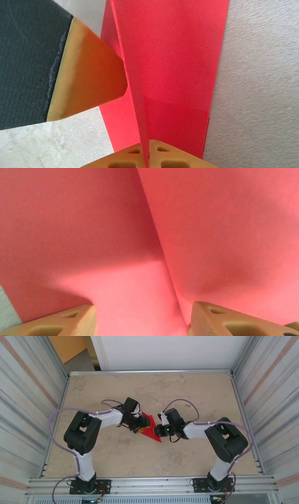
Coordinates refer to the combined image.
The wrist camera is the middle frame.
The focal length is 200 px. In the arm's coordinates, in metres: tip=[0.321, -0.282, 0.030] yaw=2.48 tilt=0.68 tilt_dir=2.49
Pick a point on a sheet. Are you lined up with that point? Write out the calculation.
Sheet: at (79, 191)
Going straight down, the gripper lands at: (135, 304)
Gap right in the image: about -0.017 m
Gap up in the image: about 0.056 m
Image right, in the arm's axes = (cos(yaw), sin(yaw)) = (cos(2.48), sin(2.48)) = (-0.789, 0.614)
Image up, in the arm's axes = (-sin(yaw), cos(yaw)) = (-0.614, -0.789)
Move = gap right * image right + gap up * image up = -0.017 * (-0.789, 0.614) + 0.056 * (-0.614, -0.789) = (-0.021, -0.055) m
Goal = tip + move = (0.321, -0.282) + (-0.021, -0.055) = (0.300, -0.337) m
Distance to move = sqrt((-0.021)^2 + (-0.055)^2) = 0.059 m
Lined up (within 0.02 m)? 0.059 >= 0.02, so no
